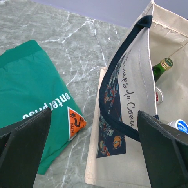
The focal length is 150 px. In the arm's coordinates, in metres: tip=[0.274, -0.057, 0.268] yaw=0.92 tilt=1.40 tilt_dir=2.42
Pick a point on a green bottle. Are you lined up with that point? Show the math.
Green bottle: pixel (162, 66)
Spot straight below the gripper: (56, 148)
Error right in the image ≈ 0.200 m
Error up in the image ≈ 0.183 m
Image right, in the arm's axes = (cos(yaw), sin(yaw)) = (cos(0.92), sin(0.92)) = (0.606, 0.796)
Image up, in the arm's axes = (-sin(yaw), cos(yaw)) = (-0.796, 0.606)
Move = error right × image right + error up × image up = 0.200 × (0.606, 0.796) + 0.183 × (-0.796, 0.606) = (-0.024, 0.270) m
Goal = tip + move = (0.274, -0.057) + (-0.024, 0.270) = (0.250, 0.213) m
Distance to move = √((-0.024)² + 0.270²) = 0.271 m
Lined up (within 0.02 m)? 0.271 ≥ 0.02, so no
